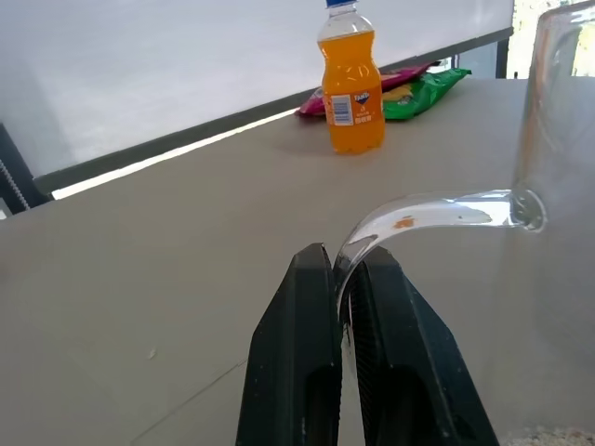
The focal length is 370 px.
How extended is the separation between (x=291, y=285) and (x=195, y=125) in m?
0.686

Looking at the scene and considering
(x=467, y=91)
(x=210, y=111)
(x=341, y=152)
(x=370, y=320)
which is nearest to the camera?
(x=370, y=320)

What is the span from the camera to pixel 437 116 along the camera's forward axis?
1.538 feet

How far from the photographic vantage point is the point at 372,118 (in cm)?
38.6

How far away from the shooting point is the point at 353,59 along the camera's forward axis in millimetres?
361

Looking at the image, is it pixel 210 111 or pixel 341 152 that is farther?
pixel 210 111

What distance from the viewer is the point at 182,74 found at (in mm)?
664

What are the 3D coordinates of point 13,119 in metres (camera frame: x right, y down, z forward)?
(-0.426, -0.158, 0.538)

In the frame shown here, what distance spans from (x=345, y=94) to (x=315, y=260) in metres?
0.330

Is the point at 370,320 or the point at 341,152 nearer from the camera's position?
the point at 370,320

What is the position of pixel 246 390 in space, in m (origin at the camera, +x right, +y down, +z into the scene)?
(-0.008, 0.027, 0.059)

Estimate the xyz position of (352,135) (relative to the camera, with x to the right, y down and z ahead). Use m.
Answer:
(0.058, -0.096, 0.394)

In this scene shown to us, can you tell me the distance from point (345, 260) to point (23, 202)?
25.61 inches

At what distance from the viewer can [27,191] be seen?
560mm

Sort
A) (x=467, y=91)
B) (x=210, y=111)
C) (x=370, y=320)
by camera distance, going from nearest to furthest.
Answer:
(x=370, y=320)
(x=467, y=91)
(x=210, y=111)

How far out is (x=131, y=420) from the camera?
0.158 meters

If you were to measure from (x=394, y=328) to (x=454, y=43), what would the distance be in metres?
1.269

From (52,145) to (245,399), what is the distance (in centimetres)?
65.9

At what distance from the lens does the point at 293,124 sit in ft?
1.829

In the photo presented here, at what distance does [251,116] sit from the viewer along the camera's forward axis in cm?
75.7

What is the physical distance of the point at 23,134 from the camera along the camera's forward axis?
0.549m

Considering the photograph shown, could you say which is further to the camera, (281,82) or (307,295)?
(281,82)

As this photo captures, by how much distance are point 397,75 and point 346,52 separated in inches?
7.23
